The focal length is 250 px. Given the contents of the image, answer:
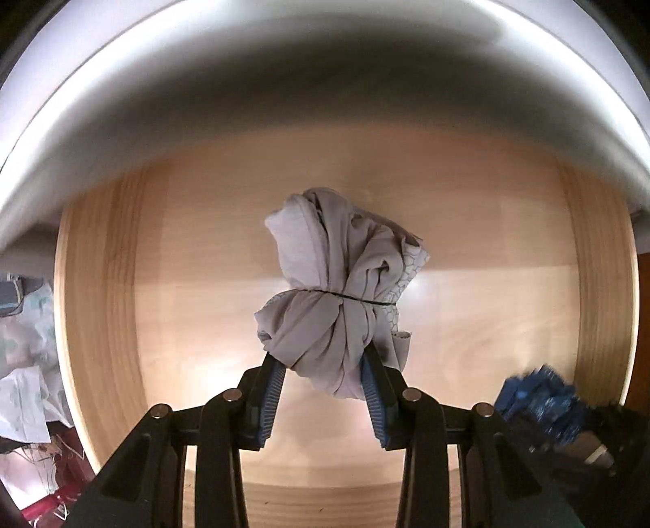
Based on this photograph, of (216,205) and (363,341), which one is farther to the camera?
(216,205)

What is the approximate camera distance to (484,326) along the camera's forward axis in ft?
0.466

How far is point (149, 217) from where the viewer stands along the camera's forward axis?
150 millimetres

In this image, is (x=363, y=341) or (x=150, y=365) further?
(x=150, y=365)

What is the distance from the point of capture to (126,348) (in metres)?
0.139

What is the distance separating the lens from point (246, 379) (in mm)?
83

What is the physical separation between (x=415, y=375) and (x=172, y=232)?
191 mm

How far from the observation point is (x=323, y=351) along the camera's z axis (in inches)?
3.93

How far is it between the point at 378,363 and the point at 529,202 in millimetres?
183

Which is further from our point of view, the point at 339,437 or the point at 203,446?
the point at 339,437

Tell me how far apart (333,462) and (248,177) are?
0.673ft

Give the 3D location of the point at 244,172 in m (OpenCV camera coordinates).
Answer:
(-0.052, -0.072, 0.153)

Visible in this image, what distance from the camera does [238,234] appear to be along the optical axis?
0.497ft

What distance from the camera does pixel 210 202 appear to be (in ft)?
0.503

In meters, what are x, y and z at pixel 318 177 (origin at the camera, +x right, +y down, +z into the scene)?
(-0.002, -0.065, 0.151)

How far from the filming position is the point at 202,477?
0.038 metres

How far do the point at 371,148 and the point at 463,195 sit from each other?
72 mm
